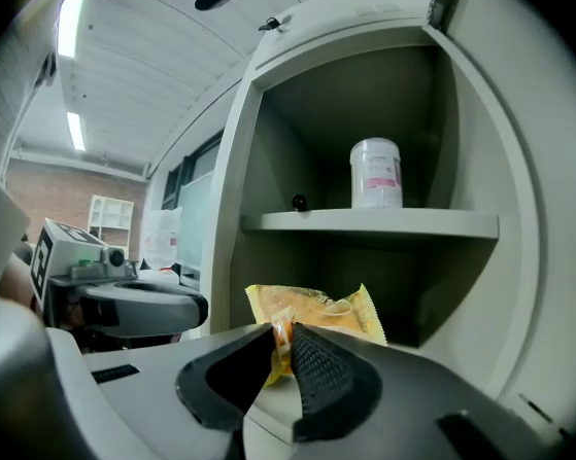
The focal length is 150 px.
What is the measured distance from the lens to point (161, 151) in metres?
2.443

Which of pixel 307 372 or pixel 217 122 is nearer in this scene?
pixel 307 372

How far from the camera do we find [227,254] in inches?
6.73

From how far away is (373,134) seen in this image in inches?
12.09

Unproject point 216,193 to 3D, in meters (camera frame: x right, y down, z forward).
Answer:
(-0.082, -0.043, 0.172)

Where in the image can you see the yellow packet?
(328, 308)

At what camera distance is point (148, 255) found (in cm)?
88.9

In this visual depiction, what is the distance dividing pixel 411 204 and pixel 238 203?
0.466 meters

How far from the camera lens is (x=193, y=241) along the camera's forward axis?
6.202 feet

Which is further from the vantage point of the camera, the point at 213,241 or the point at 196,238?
the point at 196,238

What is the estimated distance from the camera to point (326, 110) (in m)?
0.268

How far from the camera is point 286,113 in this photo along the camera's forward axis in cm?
28.9

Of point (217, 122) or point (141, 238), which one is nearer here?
point (217, 122)

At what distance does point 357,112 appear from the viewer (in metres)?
0.258

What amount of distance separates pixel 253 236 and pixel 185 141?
111.21 inches

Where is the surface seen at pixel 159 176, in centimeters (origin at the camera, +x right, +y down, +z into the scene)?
(-281.9, -124.9, 279.5)

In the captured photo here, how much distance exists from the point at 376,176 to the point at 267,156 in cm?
20.1

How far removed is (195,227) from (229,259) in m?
2.095
